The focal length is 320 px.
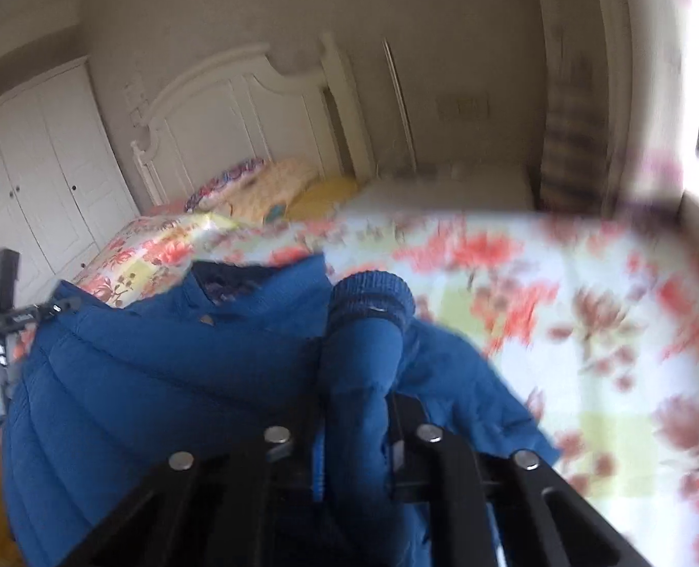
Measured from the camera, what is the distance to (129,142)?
5.327 feet

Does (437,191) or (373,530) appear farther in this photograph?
(437,191)

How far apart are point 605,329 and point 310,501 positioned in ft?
0.81

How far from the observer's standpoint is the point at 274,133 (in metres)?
1.17

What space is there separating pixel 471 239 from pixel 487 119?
0.77 m

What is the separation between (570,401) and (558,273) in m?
0.14

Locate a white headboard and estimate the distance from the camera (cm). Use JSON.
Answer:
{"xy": [232, 107], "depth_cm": 116.0}

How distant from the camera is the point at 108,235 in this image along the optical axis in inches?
72.80

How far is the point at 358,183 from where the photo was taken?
108.1 centimetres

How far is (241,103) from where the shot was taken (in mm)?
1132

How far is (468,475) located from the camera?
0.06 meters

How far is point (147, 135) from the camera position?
59.46 inches

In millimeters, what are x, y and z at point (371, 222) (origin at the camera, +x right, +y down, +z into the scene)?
(30, -86, 434)

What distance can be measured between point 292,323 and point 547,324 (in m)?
0.21

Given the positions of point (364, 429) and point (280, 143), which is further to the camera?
point (280, 143)

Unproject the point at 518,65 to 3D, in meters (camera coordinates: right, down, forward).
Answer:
(0.509, -0.675, 0.687)

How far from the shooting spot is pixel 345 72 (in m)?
0.90
